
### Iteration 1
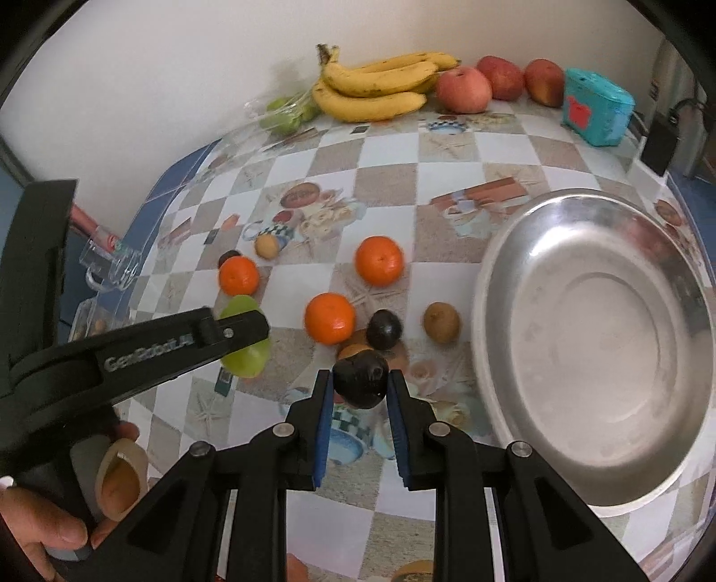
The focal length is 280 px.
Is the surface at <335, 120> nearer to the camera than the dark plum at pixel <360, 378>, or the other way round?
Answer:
the dark plum at pixel <360, 378>
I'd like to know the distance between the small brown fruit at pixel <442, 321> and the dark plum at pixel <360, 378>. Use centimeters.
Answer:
6.9 centimeters
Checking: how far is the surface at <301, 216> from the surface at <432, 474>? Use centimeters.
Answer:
26.4 centimeters

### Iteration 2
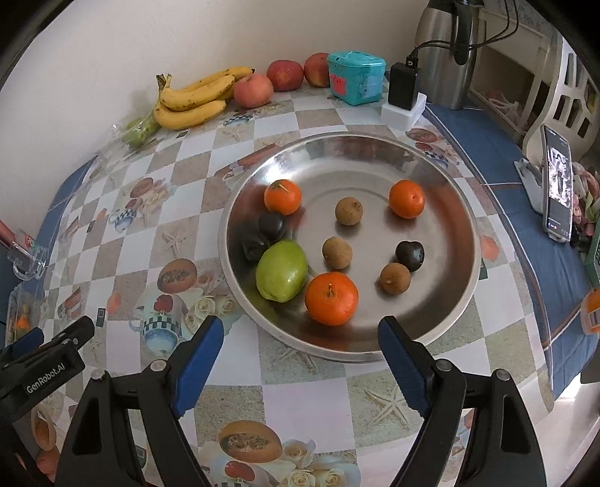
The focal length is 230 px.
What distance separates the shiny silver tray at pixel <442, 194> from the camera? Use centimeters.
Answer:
19.5 centimeters
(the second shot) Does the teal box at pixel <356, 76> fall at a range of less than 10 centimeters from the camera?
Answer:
no
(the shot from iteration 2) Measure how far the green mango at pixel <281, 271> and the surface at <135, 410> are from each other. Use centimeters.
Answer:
21.8 centimeters
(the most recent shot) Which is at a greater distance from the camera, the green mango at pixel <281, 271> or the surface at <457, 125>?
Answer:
the surface at <457, 125>
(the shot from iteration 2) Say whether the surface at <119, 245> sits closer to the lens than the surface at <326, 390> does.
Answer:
no
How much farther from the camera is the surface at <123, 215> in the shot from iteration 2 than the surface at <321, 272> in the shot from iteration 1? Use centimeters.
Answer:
4.3 centimeters
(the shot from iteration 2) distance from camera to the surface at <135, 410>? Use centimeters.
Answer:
15.3 centimeters
